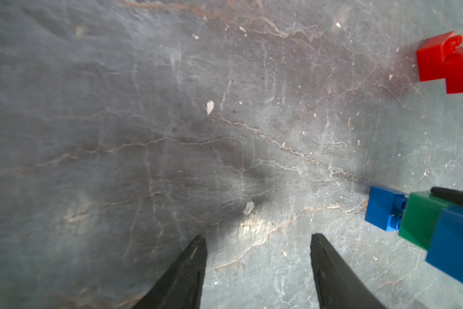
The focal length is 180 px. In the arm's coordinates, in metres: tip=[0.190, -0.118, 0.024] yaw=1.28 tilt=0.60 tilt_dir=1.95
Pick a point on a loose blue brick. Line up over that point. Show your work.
Loose blue brick: pixel (385, 208)
Where the gripper would land: (244, 231)
Offset right in the image ≈ 0.130 m
Offset up in the image ≈ -0.008 m (measured parallel to the ground, though from here the point appears above the landing spot)
Image right, in the arm's axes = (cos(yaw), sin(yaw)) = (cos(1.28), sin(1.28)) = (0.287, 0.958)
Image up, in the arm's axes = (-sin(yaw), cos(yaw)) = (-0.958, 0.287)
Move = offset right × image right + offset up × image up = 0.130 × (0.287, 0.958) + (-0.008) × (-0.958, 0.287) = (0.045, 0.122) m
New position = tip + move = (0.190, -0.118) + (0.045, 0.122) = (0.235, 0.004) m
Length of the move = √(0.045² + 0.122²) = 0.130 m
Lined up before moving (within 0.02 m)? 0.130 ≥ 0.02, so no
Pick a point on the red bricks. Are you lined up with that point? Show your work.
Red bricks: pixel (455, 61)
Where the gripper would land: (244, 231)
Offset right in the image ≈ 0.198 m
Offset up in the image ≈ 0.113 m
Image right, in the arm's axes = (cos(yaw), sin(yaw)) = (cos(1.28), sin(1.28)) = (0.287, 0.958)
Image up, in the arm's axes = (-sin(yaw), cos(yaw)) = (-0.958, 0.287)
Move = offset right × image right + offset up × image up = 0.198 × (0.287, 0.958) + 0.113 × (-0.958, 0.287) = (-0.051, 0.222) m
New position = tip + move = (0.190, -0.118) + (-0.051, 0.222) = (0.139, 0.104) m
Length of the move = √((-0.051)² + 0.222²) = 0.228 m
Lined up (within 0.02 m)? 0.228 ≥ 0.02, so no
